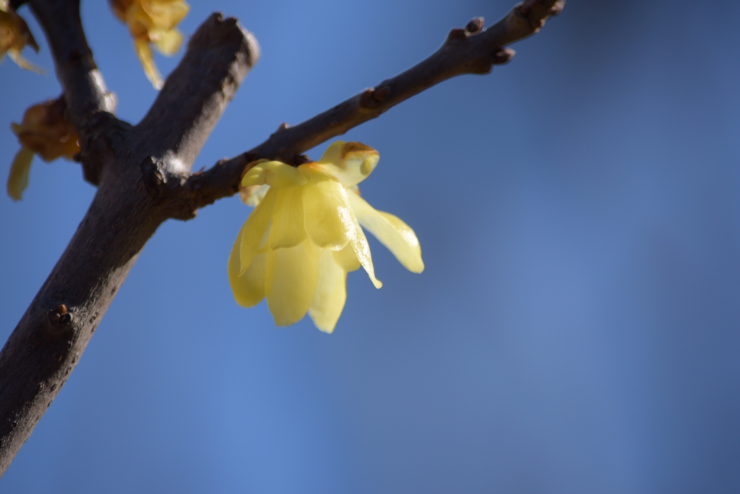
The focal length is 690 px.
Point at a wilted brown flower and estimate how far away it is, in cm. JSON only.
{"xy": [40, 141], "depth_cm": 9.6}
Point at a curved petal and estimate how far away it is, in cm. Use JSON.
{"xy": [255, 229], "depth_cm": 7.7}
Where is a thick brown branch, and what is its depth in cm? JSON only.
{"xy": [199, 91], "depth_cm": 8.9}
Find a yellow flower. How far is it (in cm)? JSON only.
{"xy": [313, 236], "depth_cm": 7.6}
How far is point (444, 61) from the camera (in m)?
0.078
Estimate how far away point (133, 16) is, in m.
0.102
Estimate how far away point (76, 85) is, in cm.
9.2
